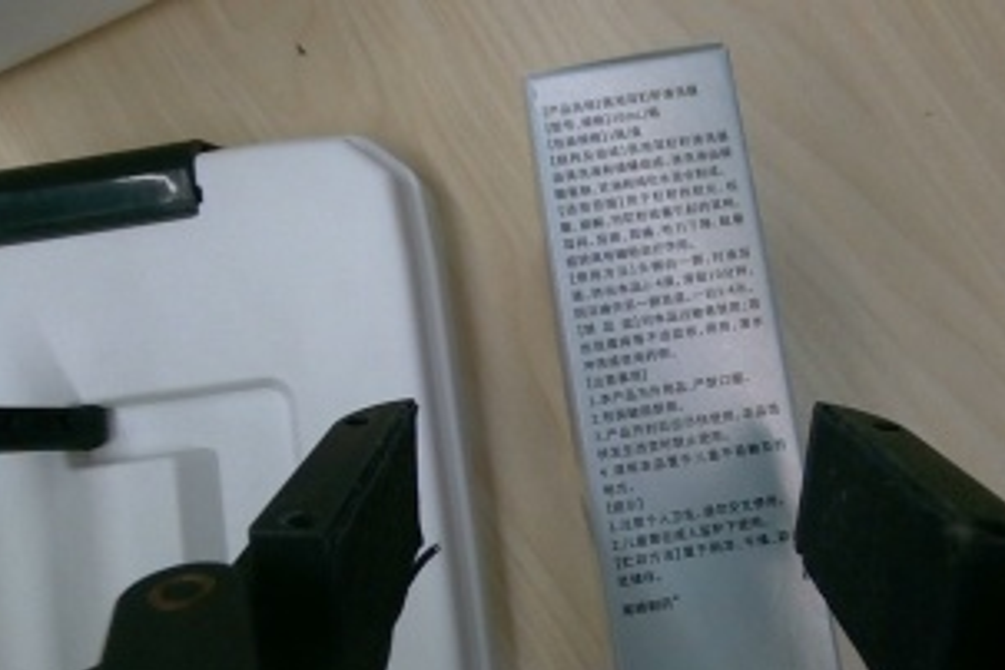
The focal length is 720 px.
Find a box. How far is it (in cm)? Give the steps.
Location: (681, 412)
Edge pixels: (581, 452), (791, 418)
Size in pixels = √((791 − 581)² + (452 − 418)²) = 213 px
Physical size ≈ 3.5 cm
Distance = focal length × physical size ÷ size in pixels = 720 × 3.5 ÷ 213 = 11.8 cm
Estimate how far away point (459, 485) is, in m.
0.19
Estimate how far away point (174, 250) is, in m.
0.18
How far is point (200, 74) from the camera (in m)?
0.22
